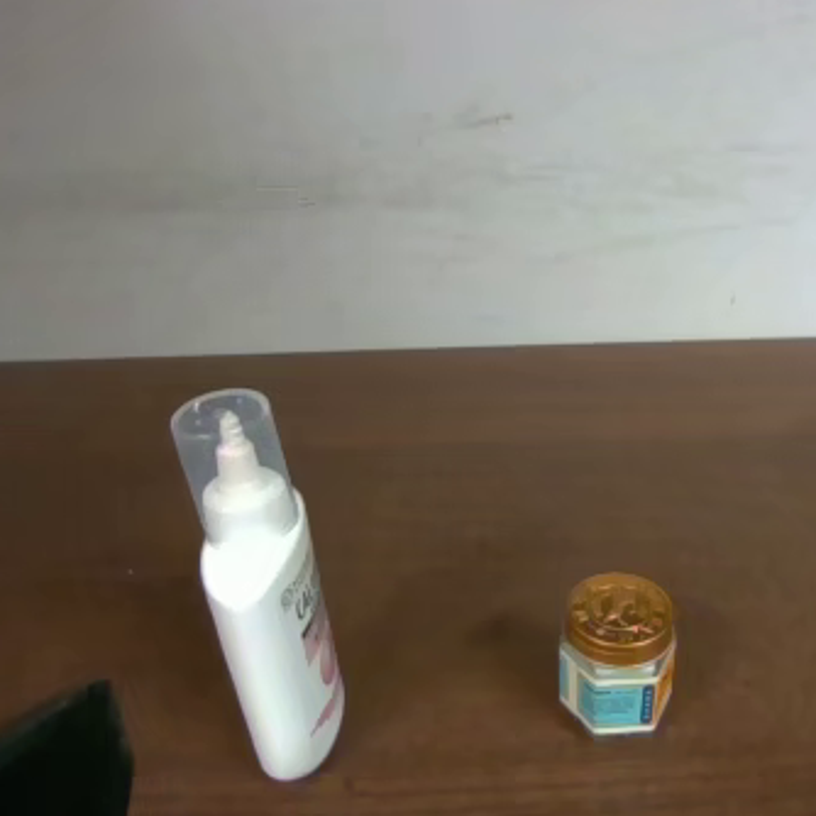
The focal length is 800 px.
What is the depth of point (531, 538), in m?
0.41
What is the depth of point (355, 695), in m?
0.32
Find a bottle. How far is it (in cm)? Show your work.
Pixel: (257, 555)
Endpoints: (208, 595), (315, 572)
Size in pixels = sqrt((315 - 208)**2 + (595 - 572)**2) = 109 px
Physical size ~ 3.3 cm
Distance from the camera = focal length * physical size / size in pixels = 800 * 3.3 / 109 = 24.2 cm
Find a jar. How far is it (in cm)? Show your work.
Pixel: (616, 643)
Endpoints: (618, 575), (618, 734)
Size in pixels = 734 - 575 = 159 px
Physical size ~ 5.9 cm
Distance from the camera = focal length * physical size / size in pixels = 800 * 5.9 / 159 = 29.7 cm
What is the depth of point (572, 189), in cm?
56.5
